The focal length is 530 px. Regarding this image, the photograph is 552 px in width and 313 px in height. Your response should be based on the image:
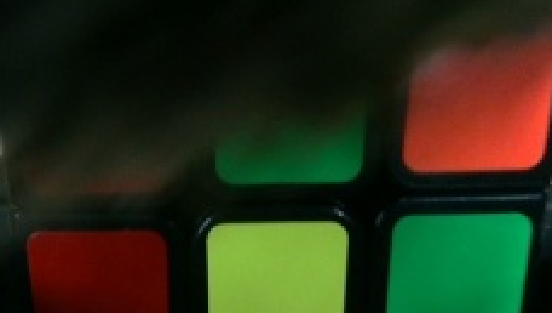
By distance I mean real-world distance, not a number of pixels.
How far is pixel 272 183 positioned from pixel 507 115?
3.1 cm

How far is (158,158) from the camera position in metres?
0.068

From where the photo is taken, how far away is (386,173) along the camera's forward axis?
0.070 meters

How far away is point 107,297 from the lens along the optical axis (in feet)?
0.223

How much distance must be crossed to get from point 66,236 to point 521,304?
60 mm

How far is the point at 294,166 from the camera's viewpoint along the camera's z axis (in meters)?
0.069

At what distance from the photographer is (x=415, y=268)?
2.81 inches

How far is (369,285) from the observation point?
2.80 inches

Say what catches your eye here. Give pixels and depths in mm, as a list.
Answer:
- puzzle cube [277, 282]: 70 mm

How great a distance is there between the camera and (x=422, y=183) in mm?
70

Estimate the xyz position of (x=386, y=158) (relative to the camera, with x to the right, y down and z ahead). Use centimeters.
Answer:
(1.4, 0.0, 6.9)

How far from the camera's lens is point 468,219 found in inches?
2.79

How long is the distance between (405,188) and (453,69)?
16 mm

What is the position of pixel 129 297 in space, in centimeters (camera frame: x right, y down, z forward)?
(-2.0, 1.9, 6.8)
